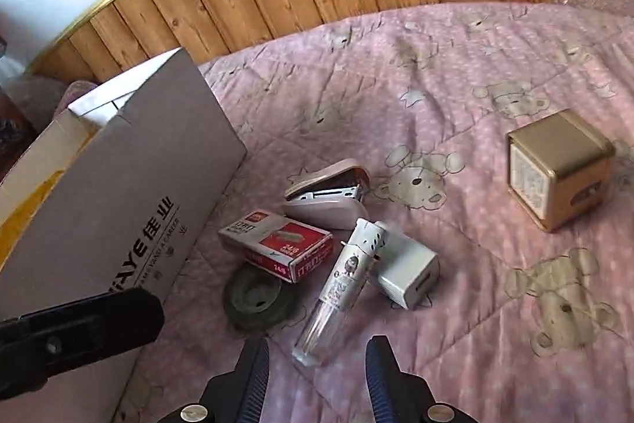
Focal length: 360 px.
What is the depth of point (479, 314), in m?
0.165
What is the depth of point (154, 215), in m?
0.237
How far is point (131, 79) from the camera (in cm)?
27.7
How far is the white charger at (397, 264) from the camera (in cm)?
18.9
